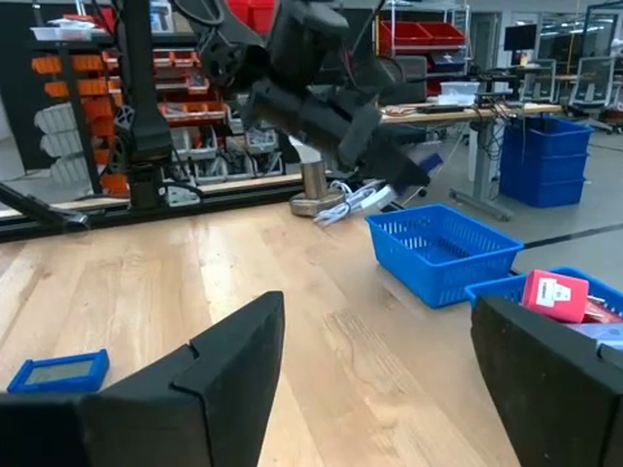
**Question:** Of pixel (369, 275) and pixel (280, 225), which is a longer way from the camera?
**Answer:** pixel (280, 225)

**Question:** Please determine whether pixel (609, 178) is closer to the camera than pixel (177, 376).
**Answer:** no

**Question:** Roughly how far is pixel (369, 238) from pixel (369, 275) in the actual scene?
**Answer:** 0.113 m

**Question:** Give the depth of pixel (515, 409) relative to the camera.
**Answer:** 0.080 m

